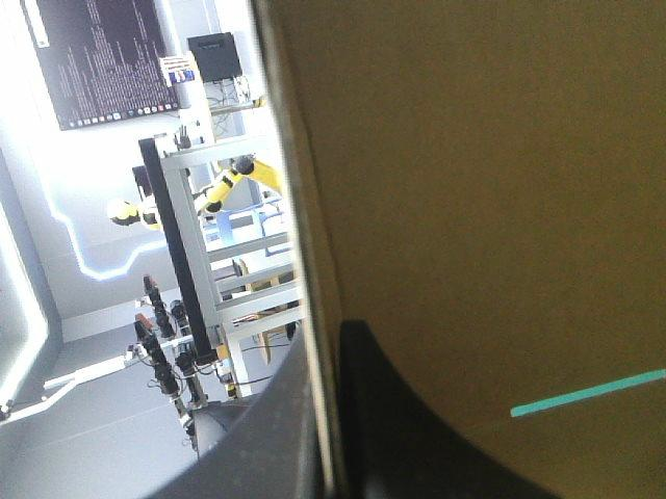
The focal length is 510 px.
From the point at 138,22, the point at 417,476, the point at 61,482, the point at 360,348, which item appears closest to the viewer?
the point at 417,476

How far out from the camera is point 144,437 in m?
3.443

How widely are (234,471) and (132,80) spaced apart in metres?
4.810

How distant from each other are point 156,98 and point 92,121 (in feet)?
1.849

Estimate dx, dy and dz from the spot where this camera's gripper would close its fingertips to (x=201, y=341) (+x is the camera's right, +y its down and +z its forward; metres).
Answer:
(-0.363, 0.303, 1.346)

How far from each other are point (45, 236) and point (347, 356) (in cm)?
506.2

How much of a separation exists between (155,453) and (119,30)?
3.287 metres

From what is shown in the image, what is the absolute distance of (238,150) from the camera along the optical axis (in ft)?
5.066

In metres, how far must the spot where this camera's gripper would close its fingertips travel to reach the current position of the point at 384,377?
0.032

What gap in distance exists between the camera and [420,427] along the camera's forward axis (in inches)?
2.92

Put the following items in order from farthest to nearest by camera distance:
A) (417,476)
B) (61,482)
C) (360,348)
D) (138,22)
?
1. (138,22)
2. (61,482)
3. (360,348)
4. (417,476)

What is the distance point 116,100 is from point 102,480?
2.931 meters

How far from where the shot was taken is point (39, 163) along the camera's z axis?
4.362 meters

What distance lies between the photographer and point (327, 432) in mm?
81

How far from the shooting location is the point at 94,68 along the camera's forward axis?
4.308 meters

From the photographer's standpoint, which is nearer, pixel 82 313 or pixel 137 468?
pixel 137 468

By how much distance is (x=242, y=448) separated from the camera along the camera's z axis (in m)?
0.070

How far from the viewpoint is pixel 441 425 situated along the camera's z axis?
0.246 feet

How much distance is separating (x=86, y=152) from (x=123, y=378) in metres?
1.925

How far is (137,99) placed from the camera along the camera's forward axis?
4445mm

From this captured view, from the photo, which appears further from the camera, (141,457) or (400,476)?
(141,457)

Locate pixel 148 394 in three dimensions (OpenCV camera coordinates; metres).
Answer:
(-1.329, 1.261, 3.821)

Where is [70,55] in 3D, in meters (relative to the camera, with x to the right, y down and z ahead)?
(-2.108, -1.377, 4.243)

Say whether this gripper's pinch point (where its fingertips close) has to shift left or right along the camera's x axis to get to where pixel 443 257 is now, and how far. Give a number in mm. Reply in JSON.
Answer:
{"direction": "right", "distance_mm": 34}

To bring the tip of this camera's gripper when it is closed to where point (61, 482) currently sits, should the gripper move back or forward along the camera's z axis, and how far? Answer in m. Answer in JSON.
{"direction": "forward", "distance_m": 3.056}

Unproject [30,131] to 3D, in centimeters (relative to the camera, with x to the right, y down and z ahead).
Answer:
(-245.9, -76.5, 429.3)
